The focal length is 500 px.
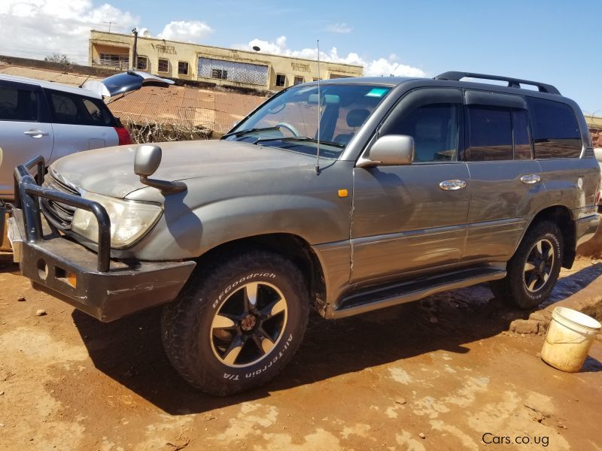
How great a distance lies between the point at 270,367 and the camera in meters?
2.99

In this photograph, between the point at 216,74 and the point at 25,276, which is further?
the point at 216,74

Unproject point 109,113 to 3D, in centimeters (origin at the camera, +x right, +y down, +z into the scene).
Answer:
(-239, -140, 627)

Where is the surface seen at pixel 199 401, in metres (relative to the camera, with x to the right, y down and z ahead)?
(-0.57, 1.00, 2.85)

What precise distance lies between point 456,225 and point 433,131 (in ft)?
2.35

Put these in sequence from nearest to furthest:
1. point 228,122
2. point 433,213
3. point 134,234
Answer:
point 134,234 → point 433,213 → point 228,122

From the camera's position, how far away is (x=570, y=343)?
3.83 m

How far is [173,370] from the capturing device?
3.16 m

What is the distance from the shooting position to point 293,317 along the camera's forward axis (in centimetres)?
302

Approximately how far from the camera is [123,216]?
2.48 meters

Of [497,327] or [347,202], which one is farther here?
[497,327]

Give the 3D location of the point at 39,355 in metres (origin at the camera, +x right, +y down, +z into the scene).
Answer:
(-1.65, 0.82, 3.16)

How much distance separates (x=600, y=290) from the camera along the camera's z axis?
563 cm

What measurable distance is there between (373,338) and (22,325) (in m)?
2.60

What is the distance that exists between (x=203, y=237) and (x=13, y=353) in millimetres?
1641

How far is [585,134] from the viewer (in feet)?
16.5

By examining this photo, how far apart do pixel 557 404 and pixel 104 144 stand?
5311mm

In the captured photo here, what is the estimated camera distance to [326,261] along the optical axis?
3.05 m

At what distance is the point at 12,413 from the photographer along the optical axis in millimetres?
2574

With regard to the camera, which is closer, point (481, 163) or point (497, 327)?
point (481, 163)

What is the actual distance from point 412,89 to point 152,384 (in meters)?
2.61

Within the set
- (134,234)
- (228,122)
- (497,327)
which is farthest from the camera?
(228,122)

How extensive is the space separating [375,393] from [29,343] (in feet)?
7.45
